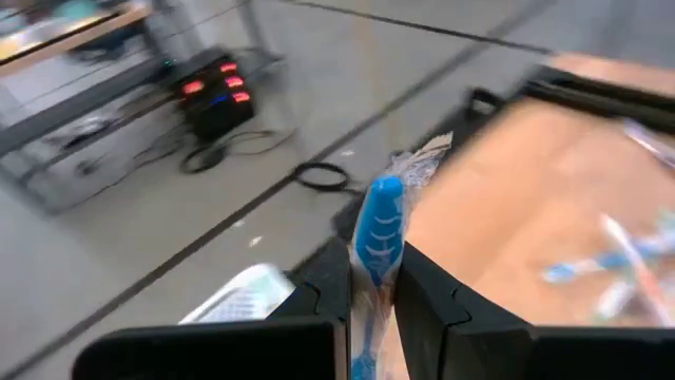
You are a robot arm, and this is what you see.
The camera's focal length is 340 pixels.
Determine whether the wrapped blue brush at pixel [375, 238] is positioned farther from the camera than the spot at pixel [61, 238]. No
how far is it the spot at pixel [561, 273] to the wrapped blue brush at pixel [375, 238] 0.41 m
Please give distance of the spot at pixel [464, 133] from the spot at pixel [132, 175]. 2.38 m
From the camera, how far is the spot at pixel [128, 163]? 2.44 m
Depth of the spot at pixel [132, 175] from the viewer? 2.32 m
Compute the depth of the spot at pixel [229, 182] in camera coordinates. 2.03 m
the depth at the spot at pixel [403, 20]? 3.17 m
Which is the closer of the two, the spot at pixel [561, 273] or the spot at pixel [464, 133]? The spot at pixel [561, 273]
